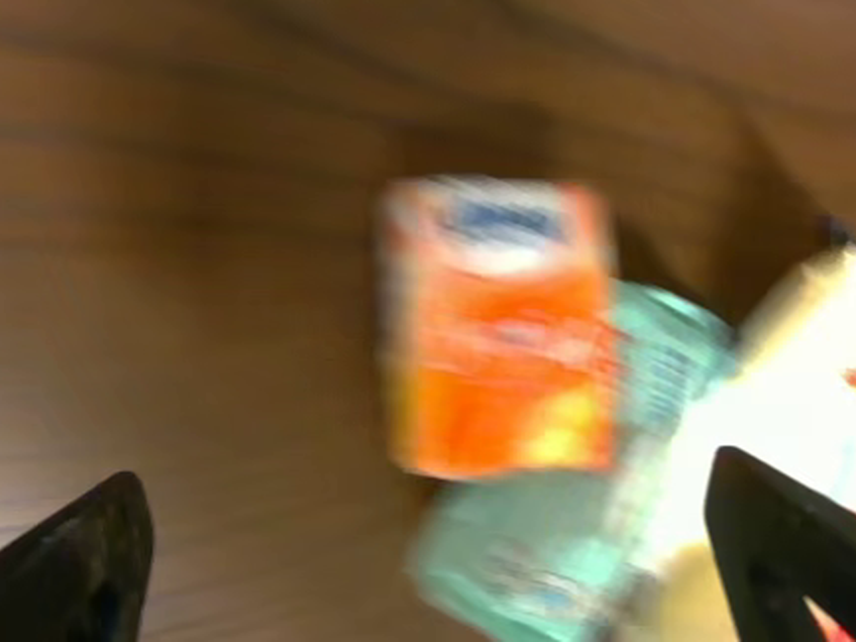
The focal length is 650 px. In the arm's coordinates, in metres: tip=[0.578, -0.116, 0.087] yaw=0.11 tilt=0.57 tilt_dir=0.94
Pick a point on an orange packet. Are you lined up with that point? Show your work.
Orange packet: at (500, 345)
Spot straight below the gripper: (279, 399)
Offset right in the picture ≈ 0.050 m
Offset up in the picture ≈ 0.018 m
Picture right, in the arm's axes = (cos(yaw), sin(yaw)) = (cos(0.11), sin(0.11)) = (0.994, 0.110)
Picture up, in the arm's axes = (-sin(yaw), cos(yaw)) = (-0.110, 0.994)
Move = offset right × picture right + offset up × picture up = 0.050 × (0.994, 0.110) + 0.018 × (-0.110, 0.994) = (0.048, 0.023) m
Target = tip + move = (0.578, -0.116) + (0.048, 0.023) = (0.626, -0.093) m
Length of the move = √(0.048² + 0.023²) = 0.053 m
Lined up (within 0.02 m)? 0.053 ≥ 0.02, so no
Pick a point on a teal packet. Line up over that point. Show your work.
Teal packet: at (530, 539)
Spot straight below the gripper: (279, 399)
Offset right in the picture ≈ 0.072 m
Offset up in the picture ≈ -0.044 m
Picture right, in the arm's axes = (cos(yaw), sin(yaw)) = (cos(0.11), sin(0.11)) = (0.994, 0.110)
Picture up, in the arm's axes = (-sin(yaw), cos(yaw)) = (-0.110, 0.994)
Move = offset right × picture right + offset up × picture up = 0.072 × (0.994, 0.110) + (-0.044) × (-0.110, 0.994) = (0.076, -0.036) m
Target = tip + move = (0.578, -0.116) + (0.076, -0.036) = (0.654, -0.152) m
Length of the move = √(0.076² + (-0.036)²) = 0.084 m
Lined up to begin with (within 0.02 m)? 0.084 ≥ 0.02, so no
